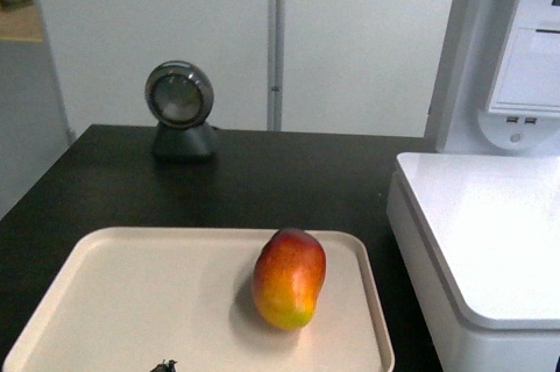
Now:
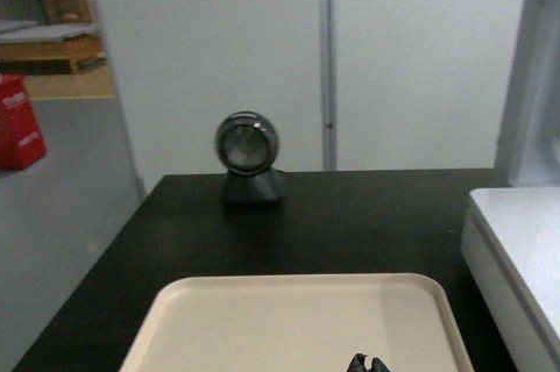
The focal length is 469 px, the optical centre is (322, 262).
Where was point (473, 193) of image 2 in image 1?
[399, 157]
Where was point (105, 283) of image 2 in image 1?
[20, 230]
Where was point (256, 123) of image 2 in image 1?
[189, 74]
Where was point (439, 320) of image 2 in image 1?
[359, 276]
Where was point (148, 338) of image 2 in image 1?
[64, 286]
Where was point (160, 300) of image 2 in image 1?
[78, 249]
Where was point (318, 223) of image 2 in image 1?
[250, 181]
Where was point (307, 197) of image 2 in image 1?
[242, 154]
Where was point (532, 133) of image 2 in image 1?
[459, 102]
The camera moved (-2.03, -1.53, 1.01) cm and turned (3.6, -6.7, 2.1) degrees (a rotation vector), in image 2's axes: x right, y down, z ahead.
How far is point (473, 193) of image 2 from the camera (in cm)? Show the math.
Same point in image 1: (399, 157)
Lens distortion: small
With the camera's turn undone = (399, 157) rotated by (-3.6, 6.7, -2.1) degrees = (452, 181)
Shift in x = 452 - 473 = -21 px
Pixels from centre = 452 - 322 = 130 px
Depth = (focal length * move right - pixels from centre * move ahead) / shift = (469 * (-2.03) - 130 * 1.01) / (-21) = (-952.07 - 131.3) / (-21) = -1083.37 / (-21) = 51.6 cm
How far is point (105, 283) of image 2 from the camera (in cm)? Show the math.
Same point in image 1: (20, 230)
Lens distortion: small
With the camera's turn undone = (20, 230) rotated by (-3.6, 6.7, -2.1) degrees = (92, 270)
Shift in x = 92 - 105 = -13 px
Pixels from centre = 92 - 322 = -230 px
Depth = (focal length * move right - pixels from centre * move ahead) / shift = (469 * (-2.03) - (-230) * 1.01) / (-13) = (-952.07 - (-232.3)) / (-13) = -719.77 / (-13) = 55.4 cm
